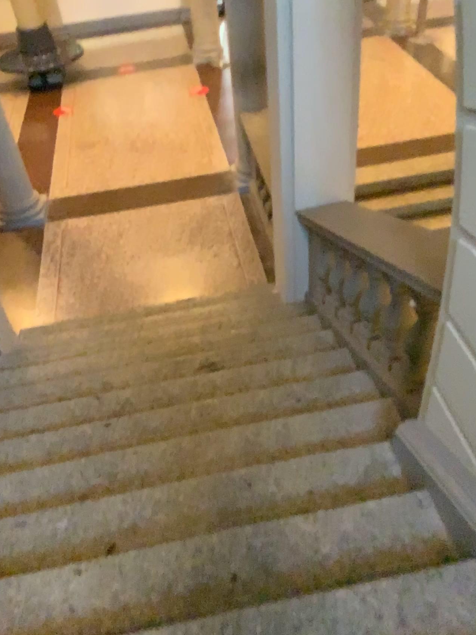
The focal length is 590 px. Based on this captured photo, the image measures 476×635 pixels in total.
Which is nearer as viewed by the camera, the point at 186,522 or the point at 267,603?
the point at 267,603

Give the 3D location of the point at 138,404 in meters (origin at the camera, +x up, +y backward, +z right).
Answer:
(-0.49, -3.31, -0.56)

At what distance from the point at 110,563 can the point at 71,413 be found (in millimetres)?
1441

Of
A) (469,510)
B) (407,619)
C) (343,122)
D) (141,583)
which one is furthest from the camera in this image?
(343,122)

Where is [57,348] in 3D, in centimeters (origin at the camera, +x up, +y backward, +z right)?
(-24, -457, -139)

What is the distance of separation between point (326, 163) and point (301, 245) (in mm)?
652

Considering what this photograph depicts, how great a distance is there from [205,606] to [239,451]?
89 cm

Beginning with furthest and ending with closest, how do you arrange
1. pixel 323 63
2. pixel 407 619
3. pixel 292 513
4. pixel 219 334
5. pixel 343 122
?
pixel 219 334, pixel 343 122, pixel 323 63, pixel 292 513, pixel 407 619

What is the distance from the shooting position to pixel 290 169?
12.3ft

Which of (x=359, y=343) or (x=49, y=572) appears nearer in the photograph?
(x=49, y=572)

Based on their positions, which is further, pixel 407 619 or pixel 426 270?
pixel 426 270

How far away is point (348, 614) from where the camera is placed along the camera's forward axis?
5.40 feet

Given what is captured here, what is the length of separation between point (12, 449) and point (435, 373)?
7.04 ft

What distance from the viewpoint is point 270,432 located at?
2794 millimetres

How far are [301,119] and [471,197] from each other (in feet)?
7.26

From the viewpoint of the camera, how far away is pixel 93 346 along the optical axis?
4.49m

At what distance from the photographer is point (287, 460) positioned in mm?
2519

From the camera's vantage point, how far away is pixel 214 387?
339cm

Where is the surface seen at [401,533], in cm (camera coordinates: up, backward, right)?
(-72, -197, 55)

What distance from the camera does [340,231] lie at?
10.3ft

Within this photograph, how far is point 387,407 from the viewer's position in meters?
2.76

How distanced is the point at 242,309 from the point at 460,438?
3.08 metres

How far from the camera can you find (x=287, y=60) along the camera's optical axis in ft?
10.9
